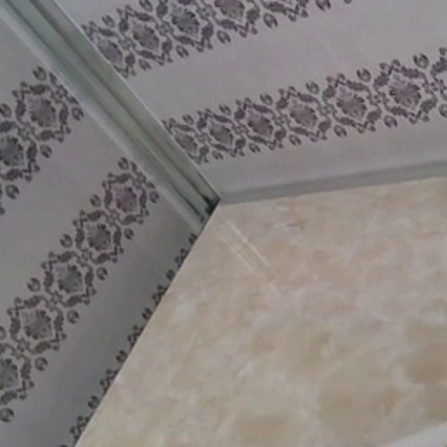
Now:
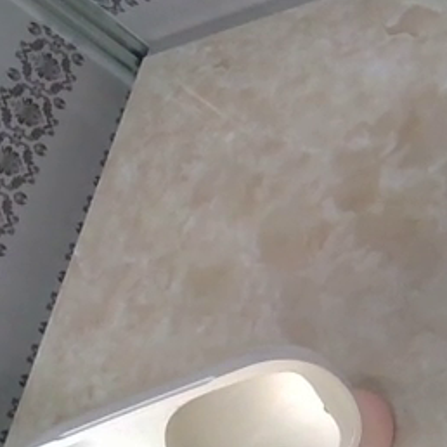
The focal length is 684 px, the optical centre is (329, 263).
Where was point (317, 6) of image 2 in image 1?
[400, 187]
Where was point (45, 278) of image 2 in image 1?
[78, 400]
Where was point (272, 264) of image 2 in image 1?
[333, 422]
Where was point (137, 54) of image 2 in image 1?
[209, 202]
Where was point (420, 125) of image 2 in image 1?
out of view
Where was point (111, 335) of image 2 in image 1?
out of view
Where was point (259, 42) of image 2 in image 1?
[337, 210]
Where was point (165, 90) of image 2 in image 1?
[235, 239]
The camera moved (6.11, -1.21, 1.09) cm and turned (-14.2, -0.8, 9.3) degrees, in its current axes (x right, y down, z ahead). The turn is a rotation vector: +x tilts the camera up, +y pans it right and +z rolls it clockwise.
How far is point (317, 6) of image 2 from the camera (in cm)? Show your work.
Match in image 1: (400, 187)
Lens distortion: small
With the camera's turn undone = (400, 187) rotated by (14.2, 0.8, -9.3) degrees = (386, -5)
Shift in x = 386 - 317 = 69 px
Pixels from centre = 386 - 329 = 57 px
Depth = (focal length * move right - pixels from centre * move ahead) / shift = (684 * 6.11 - 57 * 1.09) / 69 = (4179.24 - 62.13) / 69 = 4117.11 / 69 = 59.7 cm
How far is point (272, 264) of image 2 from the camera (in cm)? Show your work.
Match in image 1: (333, 422)
Lens distortion: small
With the camera's turn undone = (333, 422) rotated by (14.2, 0.8, -9.3) degrees = (354, 247)
Shift in x = 354 - 272 = 82 px
Pixels from centre = 354 - 329 = 25 px
Depth = (focal length * move right - pixels from centre * move ahead) / shift = (684 * 6.11 - 25 * 1.09) / 82 = (4179.24 - 27.25) / 82 = 4151.99 / 82 = 50.6 cm
